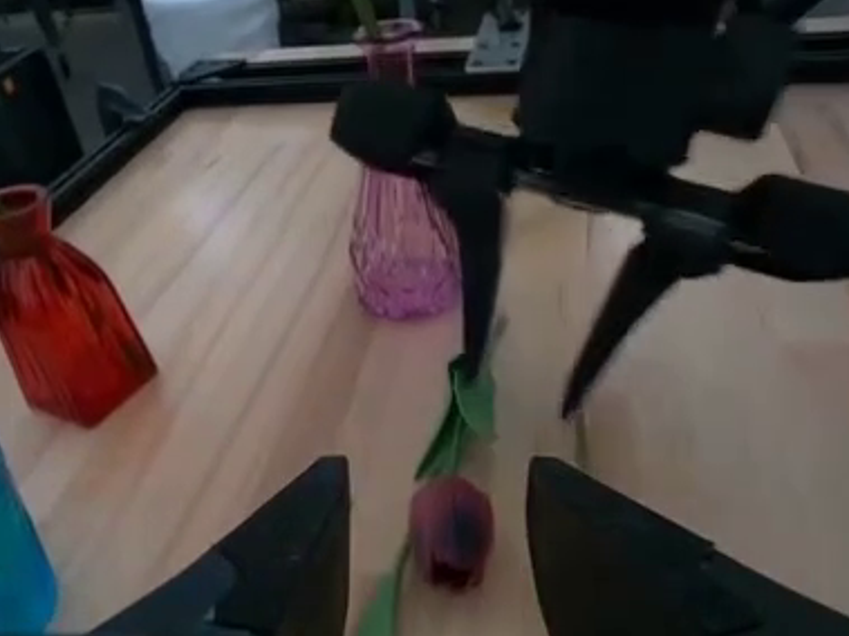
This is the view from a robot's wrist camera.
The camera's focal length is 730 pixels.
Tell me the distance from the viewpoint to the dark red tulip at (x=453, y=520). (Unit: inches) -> 10.2 in
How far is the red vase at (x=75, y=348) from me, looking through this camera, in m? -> 0.350 m
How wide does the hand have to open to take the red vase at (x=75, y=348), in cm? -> 5.6 cm
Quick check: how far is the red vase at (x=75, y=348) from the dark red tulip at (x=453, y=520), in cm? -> 20.7 cm
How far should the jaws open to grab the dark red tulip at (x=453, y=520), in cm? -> 3.0 cm
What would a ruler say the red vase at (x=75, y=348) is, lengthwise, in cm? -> 10.7 cm
